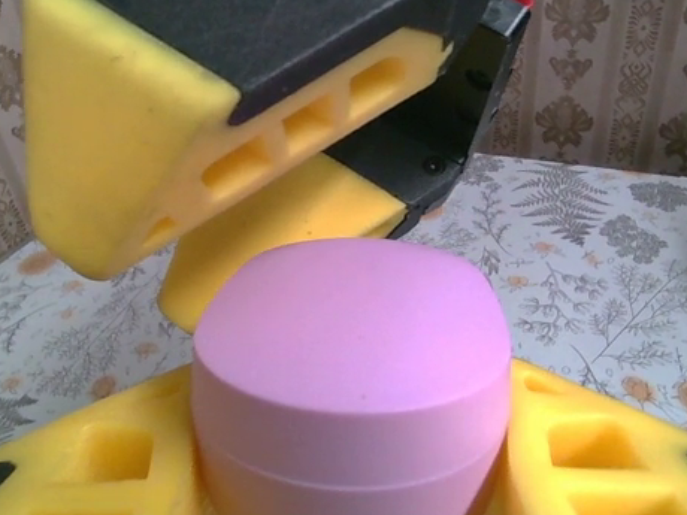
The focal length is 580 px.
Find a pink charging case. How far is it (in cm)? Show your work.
Location: (351, 381)
Endpoints: (191, 388), (508, 388)
Size in the image = 508 - 191 = 317 px
True size ≈ 3.5 cm
Distance from the camera = focal length · true size / size in the image = 580 · 3.5 / 317 = 6.4 cm
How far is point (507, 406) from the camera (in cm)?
6.7
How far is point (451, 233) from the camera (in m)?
0.58
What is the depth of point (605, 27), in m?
0.64
